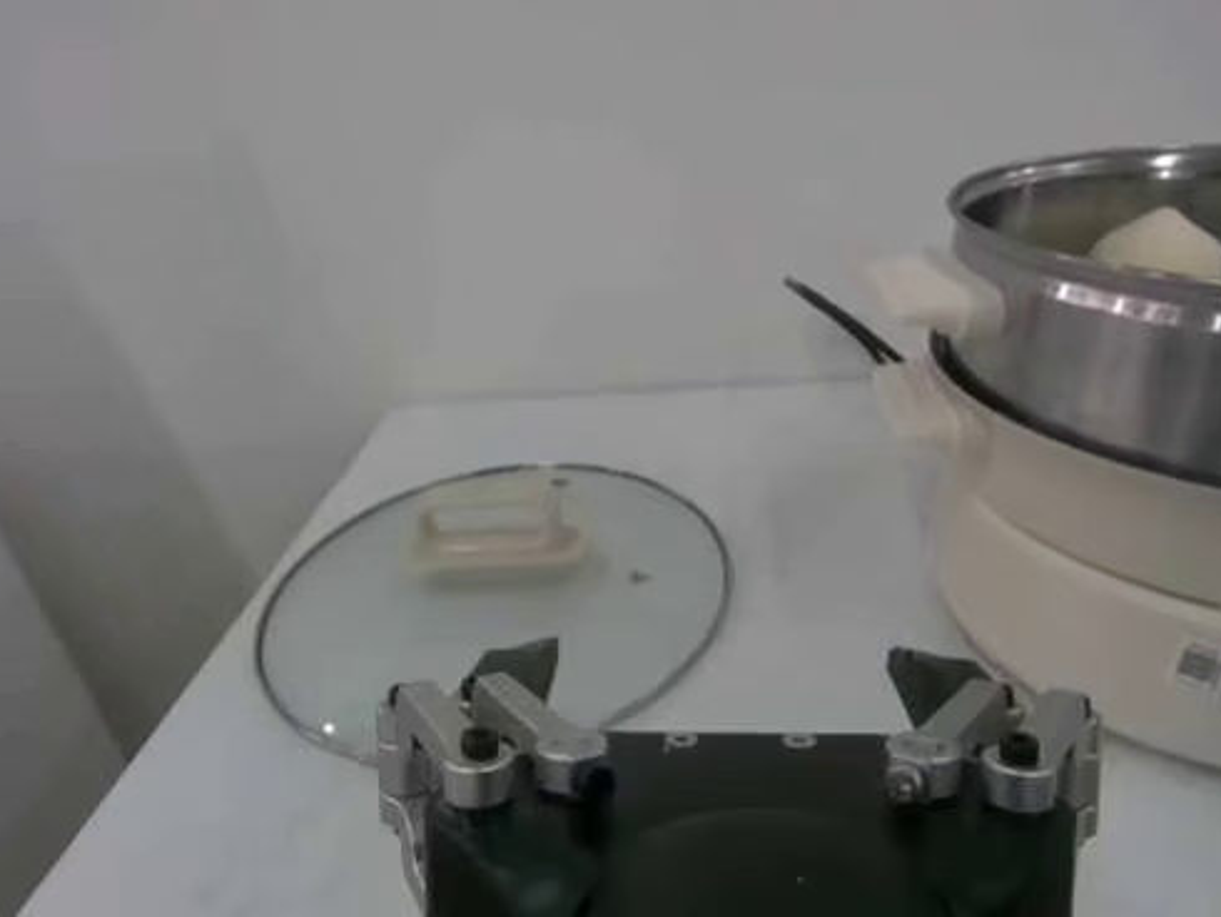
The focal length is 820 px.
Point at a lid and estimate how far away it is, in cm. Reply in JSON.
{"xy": [514, 554], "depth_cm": 47.8}
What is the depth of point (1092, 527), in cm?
34.1
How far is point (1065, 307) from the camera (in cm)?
31.3
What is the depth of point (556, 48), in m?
0.600
